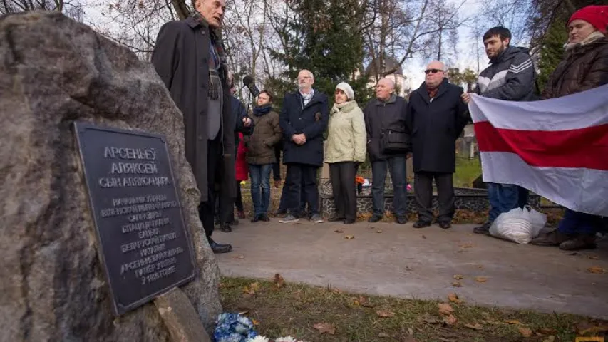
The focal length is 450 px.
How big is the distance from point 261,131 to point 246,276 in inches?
142

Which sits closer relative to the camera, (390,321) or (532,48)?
(390,321)

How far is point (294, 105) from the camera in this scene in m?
6.53

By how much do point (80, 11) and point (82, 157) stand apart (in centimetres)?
1800

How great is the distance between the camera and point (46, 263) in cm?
158

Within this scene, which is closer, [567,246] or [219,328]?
[219,328]

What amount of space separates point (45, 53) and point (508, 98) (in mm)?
4871

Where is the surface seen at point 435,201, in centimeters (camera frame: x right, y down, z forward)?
(214, 49, 732)

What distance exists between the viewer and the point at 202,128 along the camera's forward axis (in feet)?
11.6

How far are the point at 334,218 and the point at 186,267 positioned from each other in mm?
4429

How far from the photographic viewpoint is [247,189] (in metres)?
13.0

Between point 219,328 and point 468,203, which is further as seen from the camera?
point 468,203

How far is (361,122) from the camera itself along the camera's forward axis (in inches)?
251

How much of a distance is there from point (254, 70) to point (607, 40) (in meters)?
21.2

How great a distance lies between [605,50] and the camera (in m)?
4.23

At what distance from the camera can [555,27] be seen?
15.8m

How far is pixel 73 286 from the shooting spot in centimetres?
166

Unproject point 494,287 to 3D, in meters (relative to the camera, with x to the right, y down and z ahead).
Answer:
(1.37, 0.84, 3.24)

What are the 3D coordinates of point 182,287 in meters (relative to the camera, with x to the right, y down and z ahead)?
(-0.61, 0.58, 2.25)

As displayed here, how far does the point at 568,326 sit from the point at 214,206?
110 inches

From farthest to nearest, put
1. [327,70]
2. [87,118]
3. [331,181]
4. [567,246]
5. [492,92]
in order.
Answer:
[327,70], [331,181], [492,92], [567,246], [87,118]

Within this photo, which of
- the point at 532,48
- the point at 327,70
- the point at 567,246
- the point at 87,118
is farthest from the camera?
the point at 532,48

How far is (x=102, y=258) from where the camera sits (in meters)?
1.78
